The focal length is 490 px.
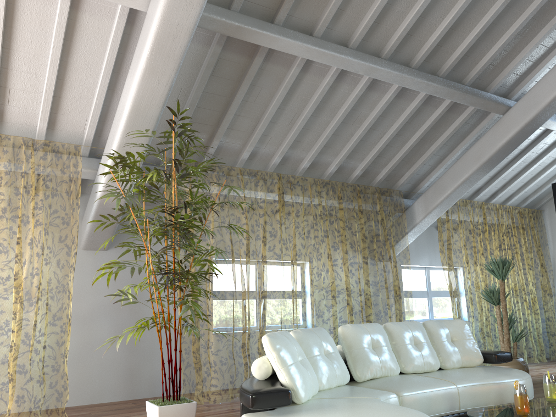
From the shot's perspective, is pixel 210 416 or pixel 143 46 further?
pixel 210 416

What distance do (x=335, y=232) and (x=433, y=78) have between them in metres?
5.06

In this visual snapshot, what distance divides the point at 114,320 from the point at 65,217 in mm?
6294

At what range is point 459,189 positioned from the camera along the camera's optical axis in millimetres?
6510

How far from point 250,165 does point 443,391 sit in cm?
343

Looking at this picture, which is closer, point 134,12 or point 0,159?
point 134,12

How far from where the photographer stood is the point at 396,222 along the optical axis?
472 inches

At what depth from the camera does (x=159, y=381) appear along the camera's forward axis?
18.4 ft

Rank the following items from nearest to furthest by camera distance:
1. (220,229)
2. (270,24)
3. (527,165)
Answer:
(270,24) → (527,165) → (220,229)

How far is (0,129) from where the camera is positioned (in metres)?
4.58

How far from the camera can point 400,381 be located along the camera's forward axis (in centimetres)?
348

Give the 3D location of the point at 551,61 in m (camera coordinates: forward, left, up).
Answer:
(5.70, -3.20, 1.72)

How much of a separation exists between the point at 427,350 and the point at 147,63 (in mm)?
3216

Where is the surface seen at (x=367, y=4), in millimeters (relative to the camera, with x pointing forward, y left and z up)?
(4510, -826, 1885)

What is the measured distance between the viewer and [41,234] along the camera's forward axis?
1061cm

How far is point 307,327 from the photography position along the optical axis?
1053cm

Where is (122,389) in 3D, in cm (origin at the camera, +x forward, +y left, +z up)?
(538, 172, -200)

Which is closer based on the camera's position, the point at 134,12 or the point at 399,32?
the point at 134,12

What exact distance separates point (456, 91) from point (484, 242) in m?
9.78

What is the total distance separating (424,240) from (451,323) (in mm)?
4049

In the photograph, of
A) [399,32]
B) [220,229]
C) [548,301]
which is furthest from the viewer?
[548,301]

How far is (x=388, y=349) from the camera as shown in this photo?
382 centimetres

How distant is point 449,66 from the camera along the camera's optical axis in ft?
17.5
